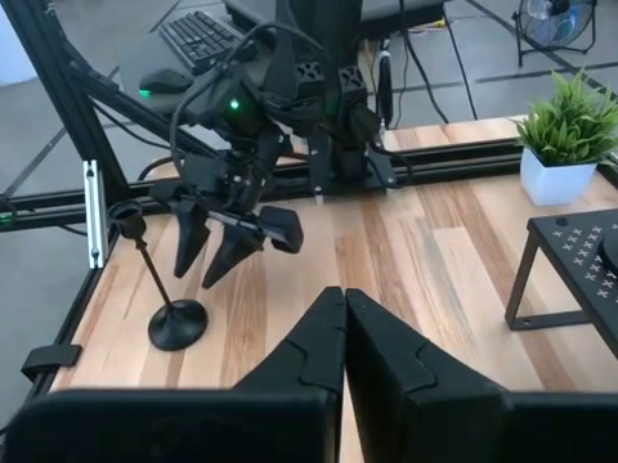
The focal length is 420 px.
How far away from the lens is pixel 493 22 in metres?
3.58

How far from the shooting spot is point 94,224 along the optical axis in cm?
56.5

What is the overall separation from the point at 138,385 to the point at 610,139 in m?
0.59

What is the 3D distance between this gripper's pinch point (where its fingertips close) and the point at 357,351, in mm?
27

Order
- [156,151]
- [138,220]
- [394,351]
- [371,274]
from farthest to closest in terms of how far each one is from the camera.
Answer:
[156,151] → [371,274] → [138,220] → [394,351]

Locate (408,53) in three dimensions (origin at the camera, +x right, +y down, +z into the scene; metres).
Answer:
(0.731, -1.311, 3.075)

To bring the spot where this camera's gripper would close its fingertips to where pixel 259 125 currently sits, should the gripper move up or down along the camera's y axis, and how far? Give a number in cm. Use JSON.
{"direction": "up", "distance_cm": 13.5}

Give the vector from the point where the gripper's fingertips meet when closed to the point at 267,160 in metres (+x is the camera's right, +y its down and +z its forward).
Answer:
(-0.056, -0.098, 0.352)

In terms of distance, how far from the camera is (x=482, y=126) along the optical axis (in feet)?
2.38

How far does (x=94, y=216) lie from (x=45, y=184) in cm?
200.2

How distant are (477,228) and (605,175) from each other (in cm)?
22.0

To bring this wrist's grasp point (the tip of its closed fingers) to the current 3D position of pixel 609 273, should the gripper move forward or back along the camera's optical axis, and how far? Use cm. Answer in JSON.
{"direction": "forward", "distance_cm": 19.4}

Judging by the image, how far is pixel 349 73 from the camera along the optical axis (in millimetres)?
524

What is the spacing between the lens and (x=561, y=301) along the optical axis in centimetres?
44.8

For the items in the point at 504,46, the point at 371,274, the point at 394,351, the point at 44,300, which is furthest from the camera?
the point at 504,46

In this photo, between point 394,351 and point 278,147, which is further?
point 278,147

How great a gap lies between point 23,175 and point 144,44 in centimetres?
171.9

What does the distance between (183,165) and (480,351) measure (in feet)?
1.21

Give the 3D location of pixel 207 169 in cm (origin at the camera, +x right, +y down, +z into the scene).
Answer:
(-10.9, -6.7, 45.0)

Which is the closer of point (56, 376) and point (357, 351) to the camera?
point (357, 351)

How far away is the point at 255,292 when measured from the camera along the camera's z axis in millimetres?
502

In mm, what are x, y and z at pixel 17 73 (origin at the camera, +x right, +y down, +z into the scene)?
(-2360, -1276, 3330)

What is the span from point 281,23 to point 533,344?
1.373 feet

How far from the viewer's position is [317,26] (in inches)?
18.09

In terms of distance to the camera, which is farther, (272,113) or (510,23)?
(510,23)

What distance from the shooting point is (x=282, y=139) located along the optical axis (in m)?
0.48

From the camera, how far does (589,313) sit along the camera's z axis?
288 millimetres
